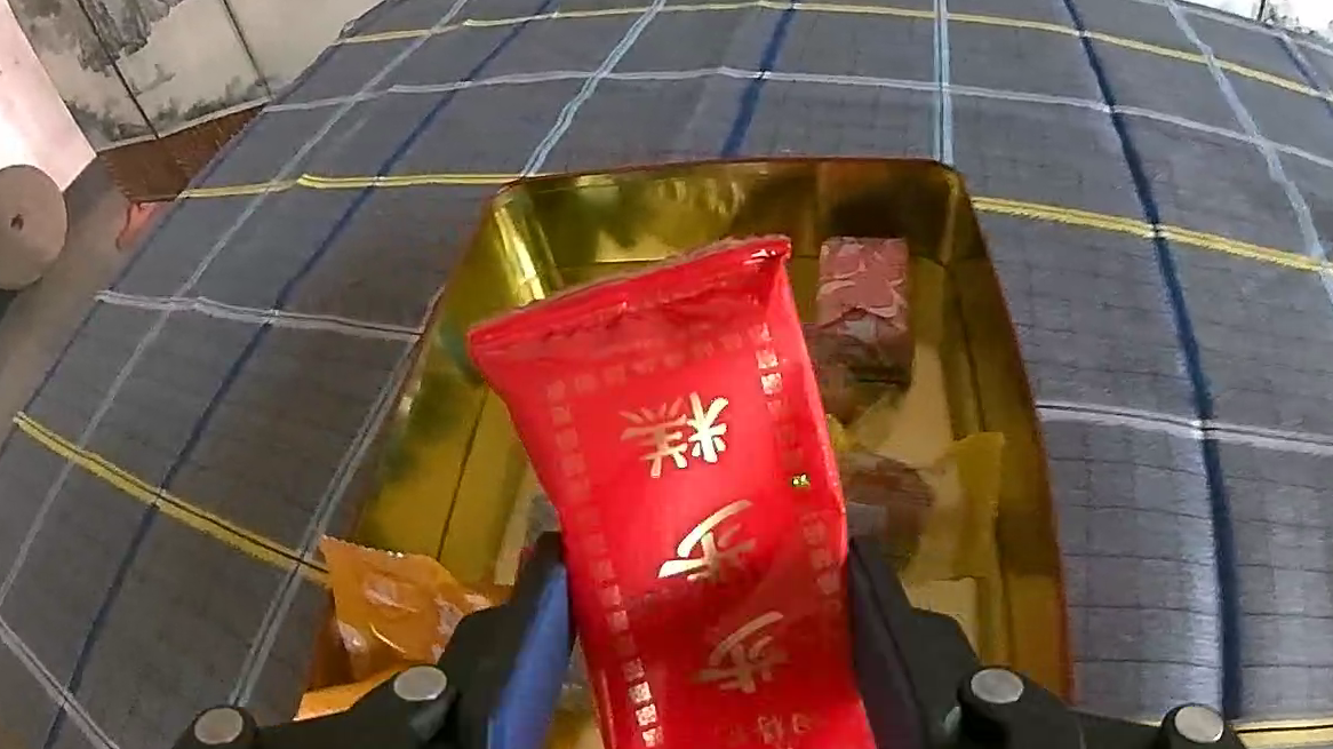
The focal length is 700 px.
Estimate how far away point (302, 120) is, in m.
0.46
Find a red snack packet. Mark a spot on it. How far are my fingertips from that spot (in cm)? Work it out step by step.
Where the fingertips would meet: at (704, 544), depth ≈ 13.1 cm
Red snack packet: at (664, 405), depth ≈ 10.4 cm
Ahead = object depth - fingertip depth = 10.4 - 13.1 = -2.7 cm
Right of the fingertips ≈ -0.6 cm
Down from the fingertips ≈ -2.8 cm
Straight-line distance = sqrt(ahead^2 + right^2 + down^2) = sqrt((-2.7)^2 + (-0.6)^2 + (-2.8)^2) = 3.9 cm
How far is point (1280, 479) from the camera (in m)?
0.18
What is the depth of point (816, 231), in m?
0.27
